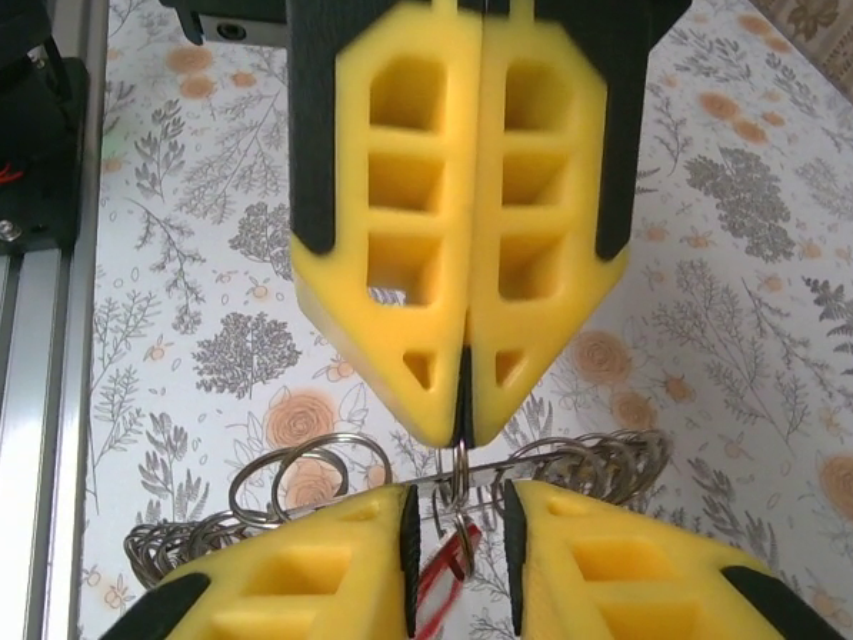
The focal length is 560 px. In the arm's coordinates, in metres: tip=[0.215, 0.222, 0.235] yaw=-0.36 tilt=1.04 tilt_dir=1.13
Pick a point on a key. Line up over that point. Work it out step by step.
Key: pixel (442, 579)
Going straight down, the gripper lands at: (398, 620)
Error right in the image ≈ 0.022 m
Error up in the image ≈ 0.019 m
Image right, in the arm's axes = (cos(yaw), sin(yaw)) = (cos(-0.36), sin(-0.36)) = (0.936, -0.352)
Image up, in the arm's axes = (-sin(yaw), cos(yaw)) = (0.352, 0.936)
Move = error right * image right + error up * image up = 0.022 * (0.936, -0.352) + 0.019 * (0.352, 0.936) = (0.027, 0.010) m
Goal = tip + move = (0.215, 0.222) + (0.027, 0.010) = (0.242, 0.232) m
Distance to move = sqrt(0.027^2 + 0.010^2) = 0.029 m
Lined up before moving (within 0.02 m)? 0.029 >= 0.02, so no
